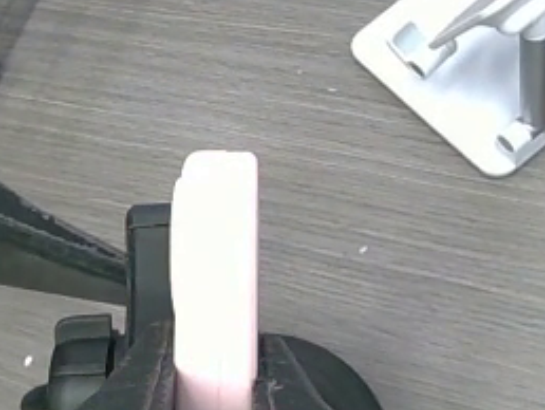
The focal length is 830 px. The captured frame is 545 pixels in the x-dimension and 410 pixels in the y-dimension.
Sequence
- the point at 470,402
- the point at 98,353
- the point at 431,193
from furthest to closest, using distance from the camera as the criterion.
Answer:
the point at 431,193 → the point at 470,402 → the point at 98,353

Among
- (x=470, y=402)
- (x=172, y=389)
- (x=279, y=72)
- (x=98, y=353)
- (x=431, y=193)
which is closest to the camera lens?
(x=172, y=389)

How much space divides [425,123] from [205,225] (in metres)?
0.304

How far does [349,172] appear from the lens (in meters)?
0.408

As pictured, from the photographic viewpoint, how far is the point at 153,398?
10.2cm

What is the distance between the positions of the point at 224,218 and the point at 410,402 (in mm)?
255

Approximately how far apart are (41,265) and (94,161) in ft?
0.839

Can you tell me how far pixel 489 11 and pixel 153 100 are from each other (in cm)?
21.4

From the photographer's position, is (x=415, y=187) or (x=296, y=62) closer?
(x=415, y=187)

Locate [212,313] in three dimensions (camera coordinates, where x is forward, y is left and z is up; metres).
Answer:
(0.116, 0.009, -0.015)

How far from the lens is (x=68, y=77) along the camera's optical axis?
0.472 metres

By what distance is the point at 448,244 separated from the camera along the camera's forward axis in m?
0.381

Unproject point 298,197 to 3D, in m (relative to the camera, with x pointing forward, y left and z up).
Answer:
(0.408, -0.012, 0.003)

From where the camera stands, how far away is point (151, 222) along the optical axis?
0.174 m

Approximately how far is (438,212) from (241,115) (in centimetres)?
11.5

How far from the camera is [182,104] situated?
44.7 centimetres

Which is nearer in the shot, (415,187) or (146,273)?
(146,273)

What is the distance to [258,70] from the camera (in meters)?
0.446

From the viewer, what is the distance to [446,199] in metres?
0.391

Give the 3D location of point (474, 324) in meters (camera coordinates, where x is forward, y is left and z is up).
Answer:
(0.363, -0.088, -0.052)

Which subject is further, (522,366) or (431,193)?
(431,193)

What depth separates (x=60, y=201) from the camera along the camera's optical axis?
1.432ft
